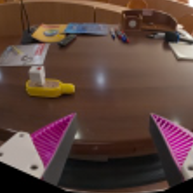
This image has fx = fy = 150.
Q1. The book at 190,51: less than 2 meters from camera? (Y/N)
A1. Y

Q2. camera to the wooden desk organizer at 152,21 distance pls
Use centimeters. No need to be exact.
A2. 98 centimeters

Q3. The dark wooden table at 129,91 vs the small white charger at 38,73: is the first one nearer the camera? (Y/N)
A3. N

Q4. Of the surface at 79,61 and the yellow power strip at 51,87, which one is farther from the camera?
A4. The surface at 79,61

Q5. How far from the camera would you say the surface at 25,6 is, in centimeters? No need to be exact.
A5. 240 centimeters

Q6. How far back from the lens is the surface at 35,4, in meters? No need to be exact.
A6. 2.33 meters

